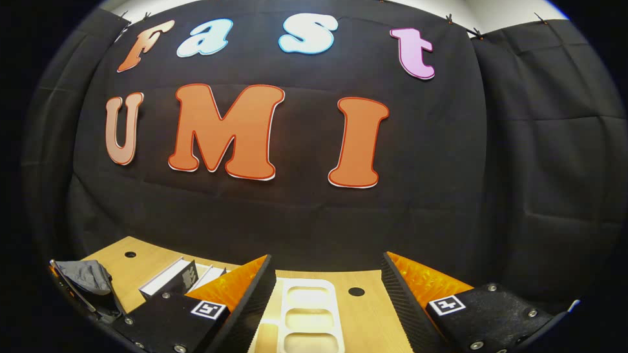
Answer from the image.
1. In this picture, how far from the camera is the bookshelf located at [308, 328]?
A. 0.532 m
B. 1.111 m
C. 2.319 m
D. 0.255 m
D
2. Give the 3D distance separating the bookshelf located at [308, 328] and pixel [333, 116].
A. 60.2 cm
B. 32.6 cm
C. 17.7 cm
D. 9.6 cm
A
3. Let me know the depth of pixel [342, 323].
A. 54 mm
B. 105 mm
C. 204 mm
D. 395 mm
D
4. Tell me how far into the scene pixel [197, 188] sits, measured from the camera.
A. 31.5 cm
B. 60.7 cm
B
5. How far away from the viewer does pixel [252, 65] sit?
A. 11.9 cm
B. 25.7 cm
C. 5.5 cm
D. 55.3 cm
D
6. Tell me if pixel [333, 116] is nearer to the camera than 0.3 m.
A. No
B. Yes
A
